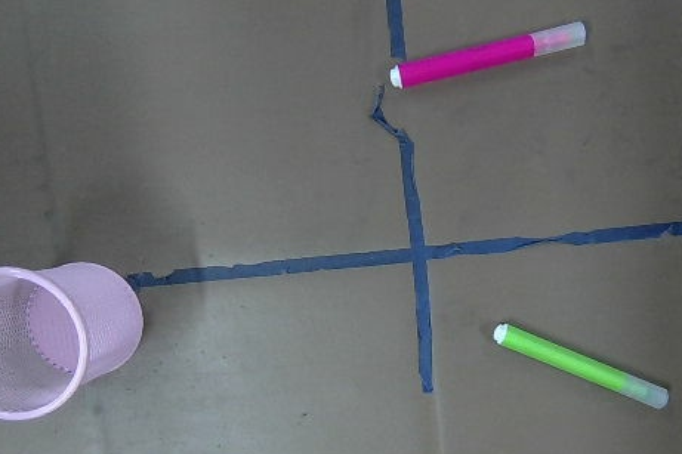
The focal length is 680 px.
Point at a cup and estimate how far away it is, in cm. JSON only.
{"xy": [31, 340], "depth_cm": 48.0}
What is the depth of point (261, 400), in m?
0.50
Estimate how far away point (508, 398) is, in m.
0.50
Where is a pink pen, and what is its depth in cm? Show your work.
Location: (487, 55)
Edges: (389, 79), (585, 33)
Apparent span = sqrt((585 - 389)^2 + (79 - 33)^2) = 201 px
Physical span ≈ 13.7 cm
Depth = focal length * physical span / apparent span = 680 * 13.7 / 201 = 46.3 cm
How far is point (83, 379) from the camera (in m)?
0.41
